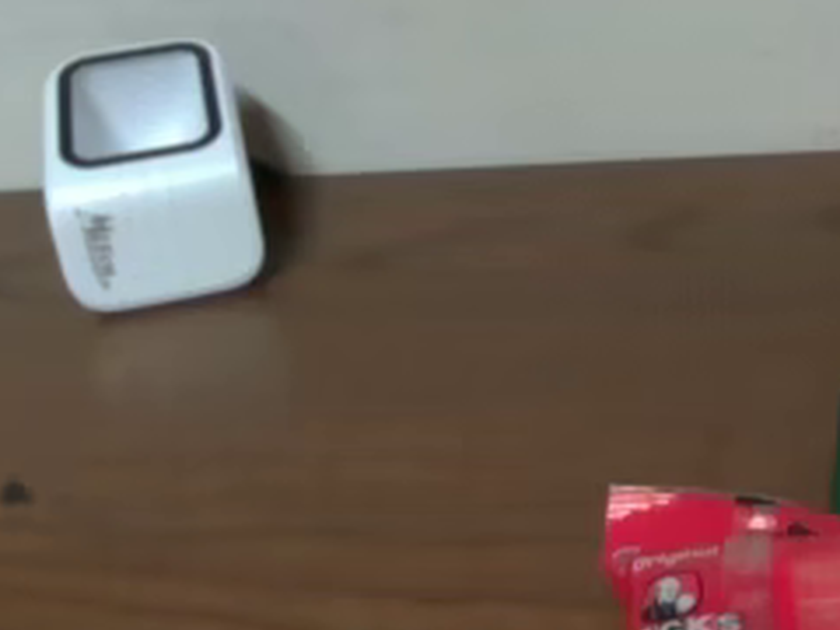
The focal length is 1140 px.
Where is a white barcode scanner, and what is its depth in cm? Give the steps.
Position in the image: (152, 190)
Edges: (47, 193), (247, 157)
Span in pixels = sqrt((247 - 47)^2 + (193 - 157)^2) = 203 px
True span ≈ 8.5 cm
Distance = focal length * true span / span in pixels = 1140 * 8.5 / 203 = 47.7 cm
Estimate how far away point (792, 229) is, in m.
0.530
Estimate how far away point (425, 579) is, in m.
0.353
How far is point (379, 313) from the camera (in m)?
0.495
